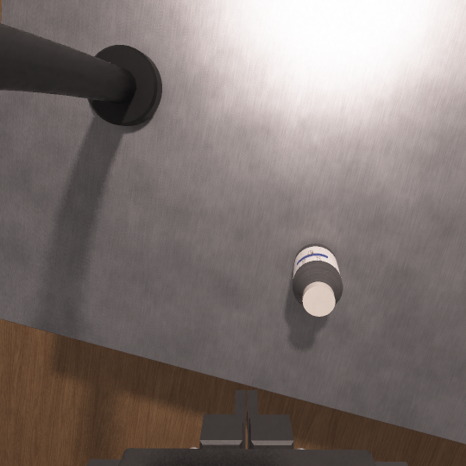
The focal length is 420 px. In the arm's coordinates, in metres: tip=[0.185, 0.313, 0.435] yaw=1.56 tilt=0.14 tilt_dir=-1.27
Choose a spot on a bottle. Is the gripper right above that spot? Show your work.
Bottle: at (317, 280)
Where the gripper would land: (283, 237)
Error right in the picture: about 0.038 m
Error up in the picture: about -0.017 m
Picture right, in the arm's axes = (cos(yaw), sin(yaw)) = (cos(1.56), sin(1.56)) = (0.011, 1.000)
Picture up, in the arm's axes = (-sin(yaw), cos(yaw)) = (-1.000, 0.011)
Move = error right * picture right + error up * picture up = 0.038 * (0.011, 1.000) + (-0.017) * (-1.000, 0.011) = (0.017, 0.038) m
New position = tip + move = (0.185, 0.313) + (0.017, 0.038) = (0.202, 0.351) m
Length of the move = sqrt(0.017^2 + 0.038^2) = 0.042 m
Lined up (within 0.02 m)? 0.042 >= 0.02, so no
